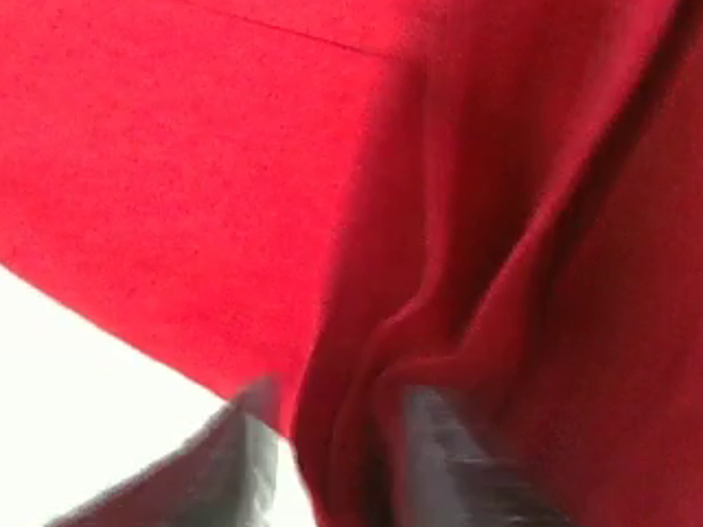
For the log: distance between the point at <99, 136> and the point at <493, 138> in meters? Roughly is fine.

~0.12 meters

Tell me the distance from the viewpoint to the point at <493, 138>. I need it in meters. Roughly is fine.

~0.20 meters

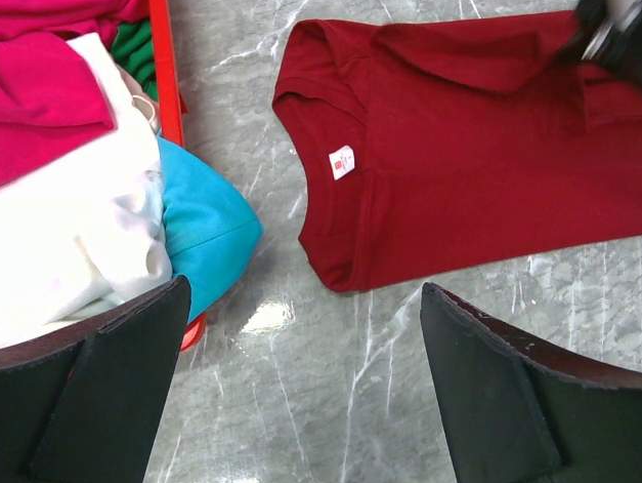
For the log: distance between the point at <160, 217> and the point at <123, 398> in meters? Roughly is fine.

~0.18 meters

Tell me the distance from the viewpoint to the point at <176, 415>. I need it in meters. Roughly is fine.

~0.31 meters

